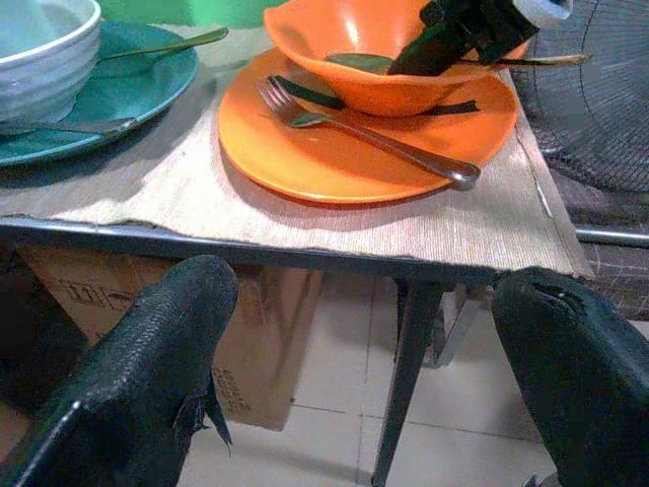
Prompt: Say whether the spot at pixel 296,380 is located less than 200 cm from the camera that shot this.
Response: Yes.

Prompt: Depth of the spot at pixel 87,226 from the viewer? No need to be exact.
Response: Approximately 25 cm.

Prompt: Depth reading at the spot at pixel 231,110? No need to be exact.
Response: Approximately 30 cm.

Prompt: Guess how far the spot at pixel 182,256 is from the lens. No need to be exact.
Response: Approximately 25 cm.

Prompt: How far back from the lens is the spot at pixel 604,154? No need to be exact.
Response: Approximately 63 cm.

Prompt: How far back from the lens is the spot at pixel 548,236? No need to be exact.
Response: Approximately 23 cm.

